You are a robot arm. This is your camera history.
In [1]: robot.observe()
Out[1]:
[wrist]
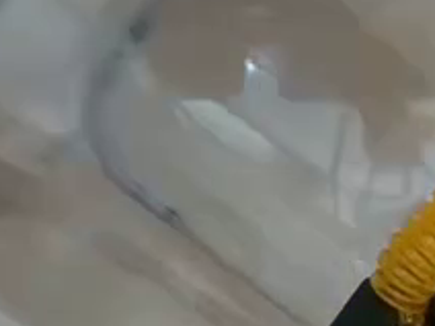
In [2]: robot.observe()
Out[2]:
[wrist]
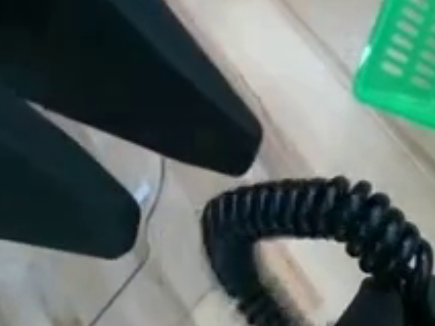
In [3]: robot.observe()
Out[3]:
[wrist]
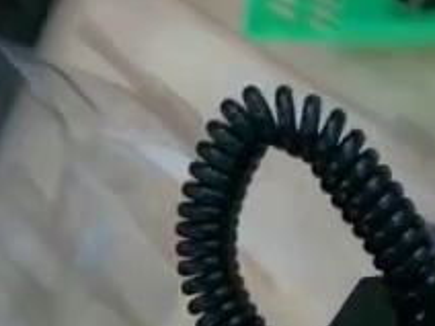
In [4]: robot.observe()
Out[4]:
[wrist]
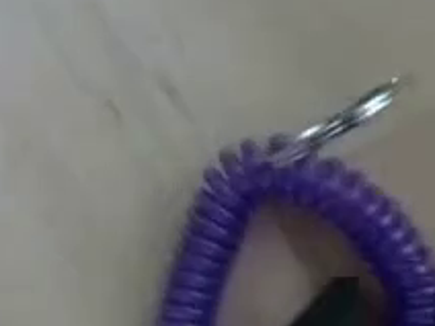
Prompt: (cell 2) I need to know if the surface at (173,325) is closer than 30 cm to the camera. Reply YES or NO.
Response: NO

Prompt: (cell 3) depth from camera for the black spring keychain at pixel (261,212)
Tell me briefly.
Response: 38.0 cm.

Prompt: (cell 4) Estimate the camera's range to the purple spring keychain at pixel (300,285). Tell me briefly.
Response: Maybe 10.1 cm.

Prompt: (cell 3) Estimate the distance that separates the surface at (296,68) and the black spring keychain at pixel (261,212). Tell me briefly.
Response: About 8.3 cm.

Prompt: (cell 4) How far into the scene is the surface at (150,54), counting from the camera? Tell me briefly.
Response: The camera is 10.8 cm from the surface at (150,54).

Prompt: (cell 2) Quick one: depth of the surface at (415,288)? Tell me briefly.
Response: About 9.5 cm.

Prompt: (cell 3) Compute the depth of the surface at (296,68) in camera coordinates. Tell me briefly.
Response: Its depth is about 37.7 cm.

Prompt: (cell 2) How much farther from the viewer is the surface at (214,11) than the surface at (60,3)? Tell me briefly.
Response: About 33.3 cm.

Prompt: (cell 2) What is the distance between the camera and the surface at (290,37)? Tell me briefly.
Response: Somewhere near 42.4 cm.

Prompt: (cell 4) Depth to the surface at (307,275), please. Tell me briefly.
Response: 10.0 cm.

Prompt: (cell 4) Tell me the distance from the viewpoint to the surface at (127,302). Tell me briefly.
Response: Around 11.0 cm.

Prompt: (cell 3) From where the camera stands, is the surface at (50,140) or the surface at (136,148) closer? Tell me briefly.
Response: The surface at (136,148).

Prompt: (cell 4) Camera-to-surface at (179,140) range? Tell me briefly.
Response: It's about 10.7 cm away.

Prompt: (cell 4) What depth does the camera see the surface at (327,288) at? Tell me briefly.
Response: 9.9 cm, roughly.

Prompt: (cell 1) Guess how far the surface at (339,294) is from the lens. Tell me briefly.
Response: It's about 18.9 cm away.

